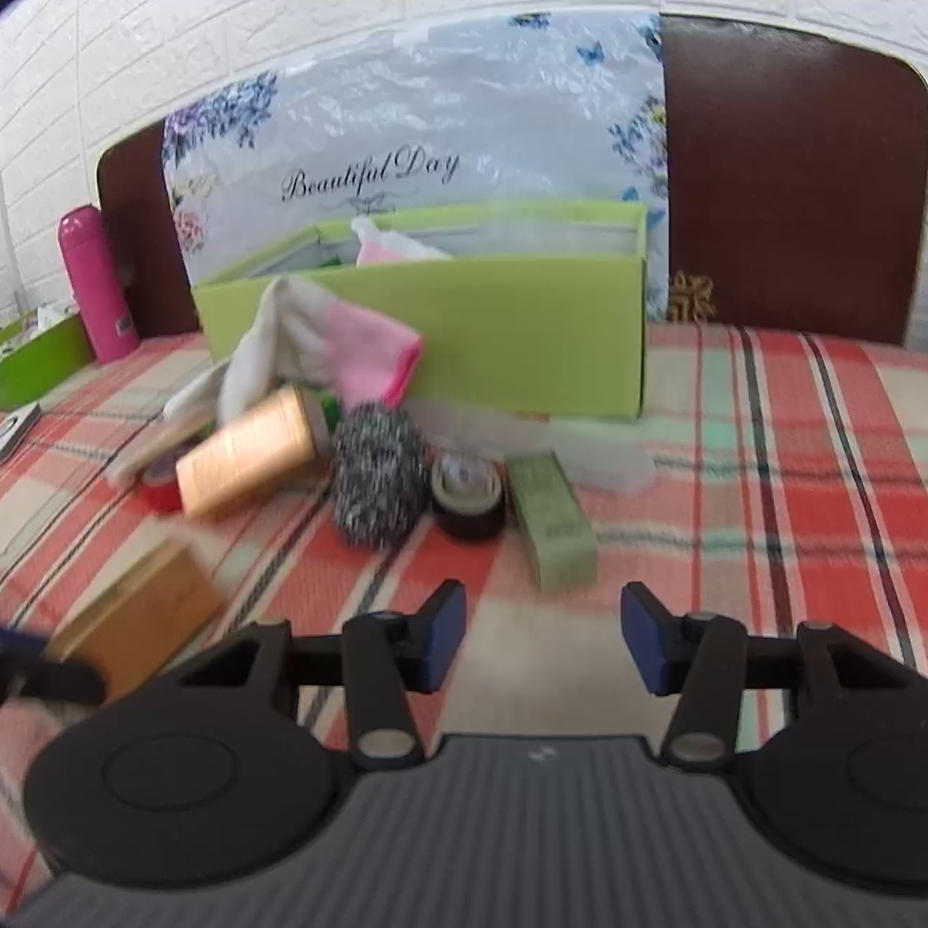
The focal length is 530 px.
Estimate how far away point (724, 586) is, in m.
0.19
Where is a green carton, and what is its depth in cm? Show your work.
Position in the image: (551, 525)
Edges: (519, 531), (583, 511)
Apparent size = √((583 - 519)² + (531 - 511)²) = 67 px
Real size ≈ 2.5 cm
Distance = focal length × real size / apparent size = 530 × 2.5 / 67 = 19.8 cm
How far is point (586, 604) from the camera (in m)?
0.19
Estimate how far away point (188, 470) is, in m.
0.21
